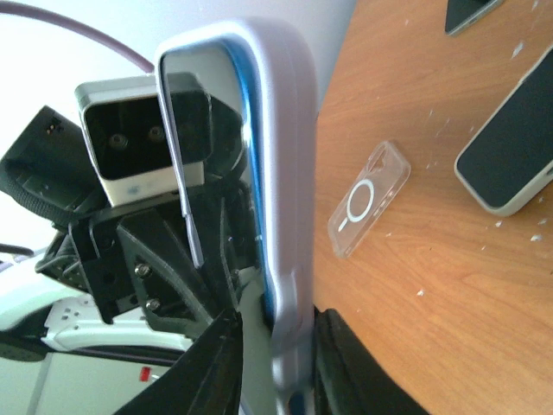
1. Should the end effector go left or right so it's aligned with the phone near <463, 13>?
right
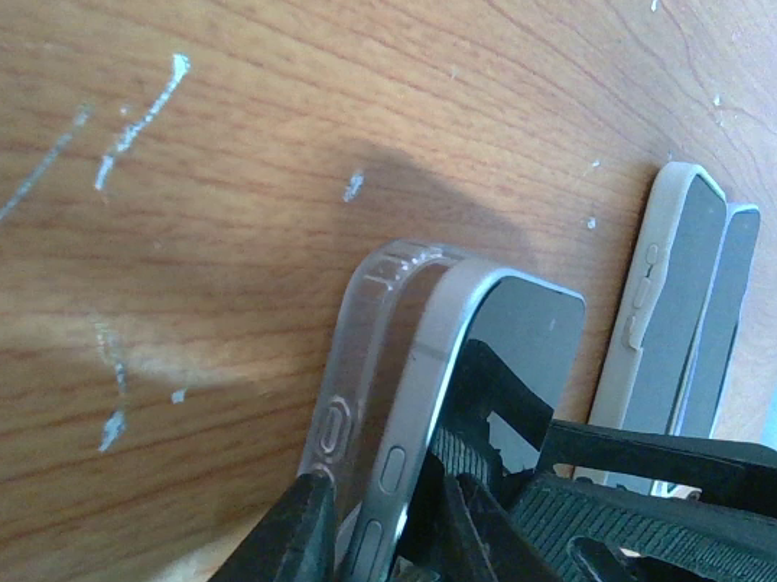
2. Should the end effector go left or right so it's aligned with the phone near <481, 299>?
right
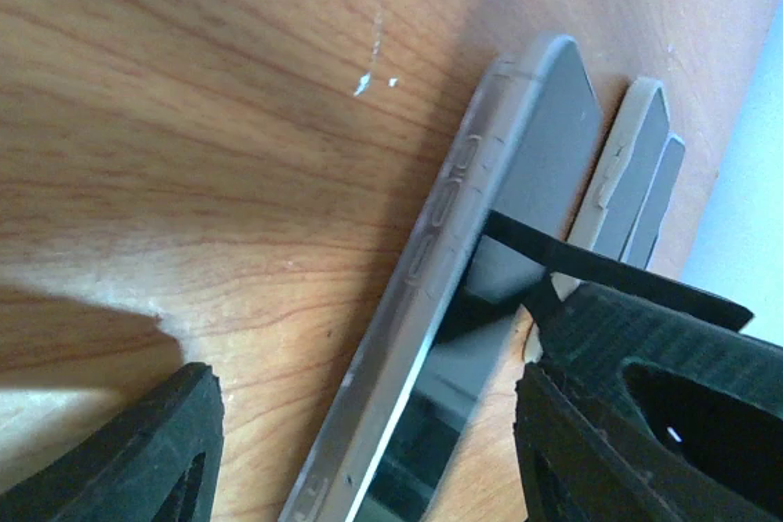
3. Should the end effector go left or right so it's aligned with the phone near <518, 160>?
right
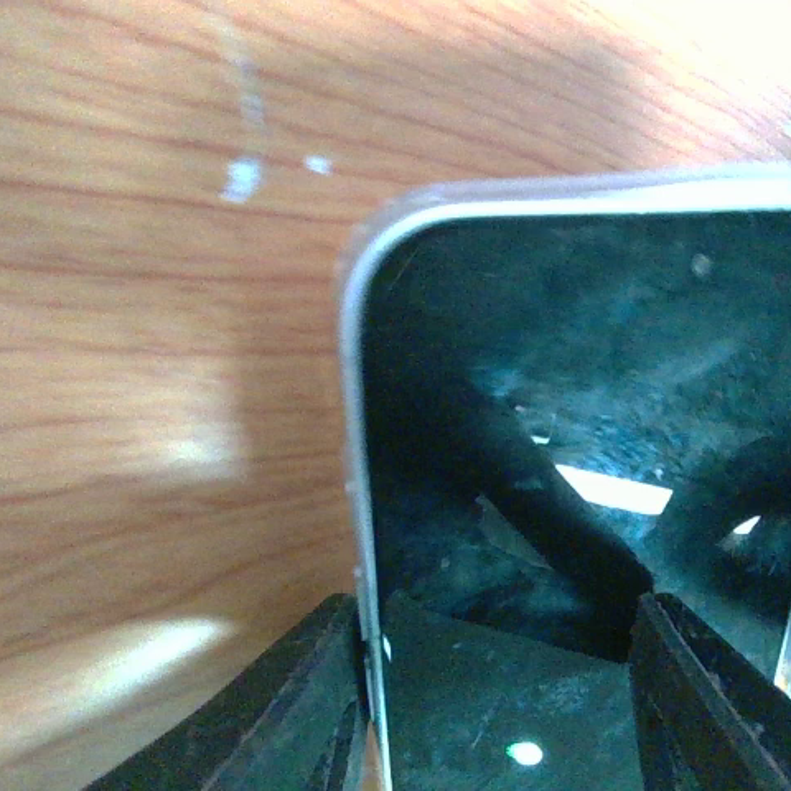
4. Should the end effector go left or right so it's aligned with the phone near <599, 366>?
right
